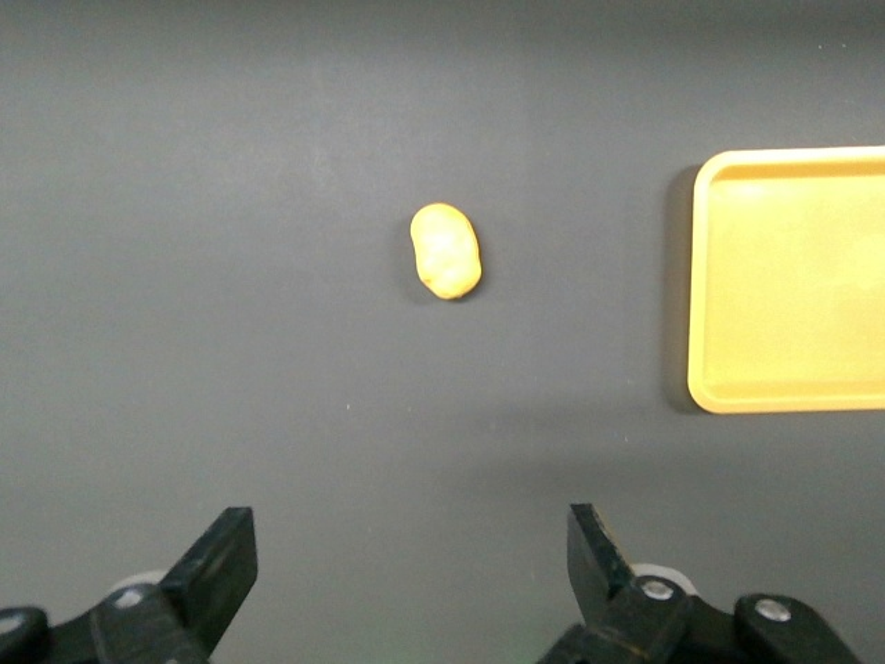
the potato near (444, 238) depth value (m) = 0.513
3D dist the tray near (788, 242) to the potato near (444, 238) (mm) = 359
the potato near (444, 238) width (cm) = 6.0
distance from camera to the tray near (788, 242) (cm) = 55.1
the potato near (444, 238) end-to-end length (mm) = 95
